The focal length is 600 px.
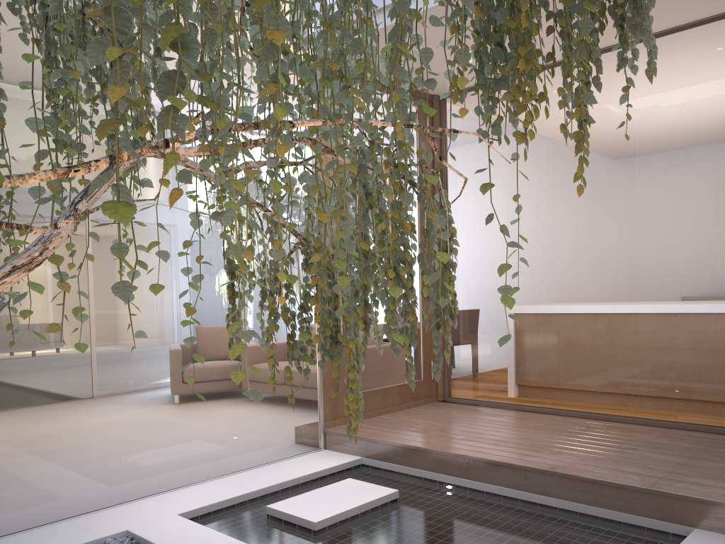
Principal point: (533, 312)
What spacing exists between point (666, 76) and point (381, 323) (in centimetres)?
254

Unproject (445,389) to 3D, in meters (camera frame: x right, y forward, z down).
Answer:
(-0.68, 4.86, 0.63)

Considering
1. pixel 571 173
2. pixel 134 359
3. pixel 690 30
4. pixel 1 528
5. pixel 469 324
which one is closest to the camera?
pixel 1 528

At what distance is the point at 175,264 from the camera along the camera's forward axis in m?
3.20

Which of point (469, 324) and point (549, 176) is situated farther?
point (469, 324)

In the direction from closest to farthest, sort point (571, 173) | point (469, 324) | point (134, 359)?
point (134, 359)
point (571, 173)
point (469, 324)

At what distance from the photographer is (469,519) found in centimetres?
281

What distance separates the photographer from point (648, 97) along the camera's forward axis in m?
3.76

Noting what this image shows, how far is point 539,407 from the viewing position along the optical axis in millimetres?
4339

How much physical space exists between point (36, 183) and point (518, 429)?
2790mm

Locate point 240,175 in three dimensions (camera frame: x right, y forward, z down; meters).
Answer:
(-1.71, 3.49, -0.80)

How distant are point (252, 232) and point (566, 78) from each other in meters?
1.01

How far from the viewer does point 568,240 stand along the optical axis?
414cm

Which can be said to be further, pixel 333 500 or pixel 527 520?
pixel 333 500

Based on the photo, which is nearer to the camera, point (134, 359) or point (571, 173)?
point (134, 359)

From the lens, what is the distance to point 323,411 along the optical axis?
3.96m

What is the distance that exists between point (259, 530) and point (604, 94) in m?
3.21

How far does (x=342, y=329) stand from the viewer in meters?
1.56

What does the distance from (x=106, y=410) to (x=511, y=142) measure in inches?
117

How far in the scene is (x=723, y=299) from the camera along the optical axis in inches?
139

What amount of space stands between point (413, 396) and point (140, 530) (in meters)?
2.16

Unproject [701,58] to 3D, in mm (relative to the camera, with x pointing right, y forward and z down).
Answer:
(997, 3554, -1515)

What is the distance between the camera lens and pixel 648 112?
3.76 m
